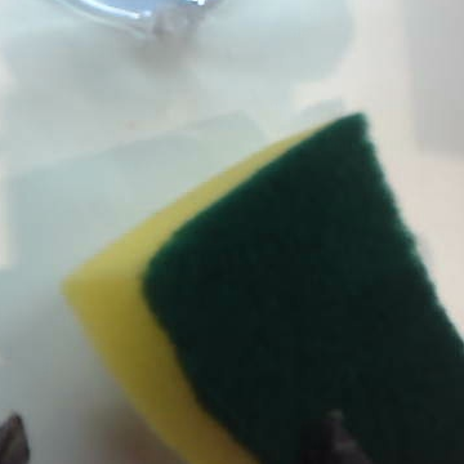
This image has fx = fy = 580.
what's the forward distance to the sponge at (271, 304) from the fingertips along the approach axis
Answer: about 4.0 centimeters
The sponge at (271, 304): left or right of the hand?
Answer: right
